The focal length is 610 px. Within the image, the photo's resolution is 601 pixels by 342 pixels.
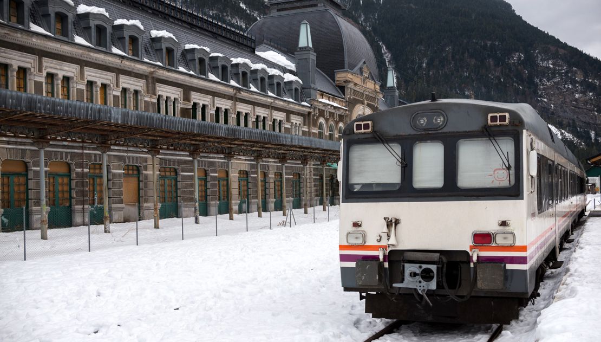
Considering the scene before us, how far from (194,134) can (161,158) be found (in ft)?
32.6

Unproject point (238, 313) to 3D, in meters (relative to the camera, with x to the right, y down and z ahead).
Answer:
(-1.10, 2.54, 10.95)

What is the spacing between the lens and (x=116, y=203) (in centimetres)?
2928

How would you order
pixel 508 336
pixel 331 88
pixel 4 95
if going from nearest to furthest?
1. pixel 508 336
2. pixel 4 95
3. pixel 331 88

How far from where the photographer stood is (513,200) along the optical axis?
8.21m

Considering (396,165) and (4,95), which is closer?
(396,165)

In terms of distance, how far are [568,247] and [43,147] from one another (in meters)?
17.1

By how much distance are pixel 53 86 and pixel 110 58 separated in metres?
3.32

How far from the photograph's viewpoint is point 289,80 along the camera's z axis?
152 ft

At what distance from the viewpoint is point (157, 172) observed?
30688mm

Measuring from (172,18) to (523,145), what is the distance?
35.0 m

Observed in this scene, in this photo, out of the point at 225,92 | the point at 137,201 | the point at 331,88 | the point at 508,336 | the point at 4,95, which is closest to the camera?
the point at 508,336

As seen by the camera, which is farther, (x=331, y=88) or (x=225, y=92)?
(x=331, y=88)

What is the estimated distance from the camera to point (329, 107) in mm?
51281

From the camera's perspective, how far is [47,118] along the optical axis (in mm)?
18047

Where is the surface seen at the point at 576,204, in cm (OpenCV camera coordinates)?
(942, 115, 2098)

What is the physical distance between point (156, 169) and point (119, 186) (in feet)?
11.0

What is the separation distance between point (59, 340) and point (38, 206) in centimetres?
1719

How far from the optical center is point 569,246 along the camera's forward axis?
64.3 feet

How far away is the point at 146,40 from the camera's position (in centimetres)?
3228

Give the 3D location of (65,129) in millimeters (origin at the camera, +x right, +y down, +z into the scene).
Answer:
(-7415, -1297, 19359)

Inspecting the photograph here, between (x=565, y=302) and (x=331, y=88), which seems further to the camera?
(x=331, y=88)

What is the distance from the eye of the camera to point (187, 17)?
41.9m
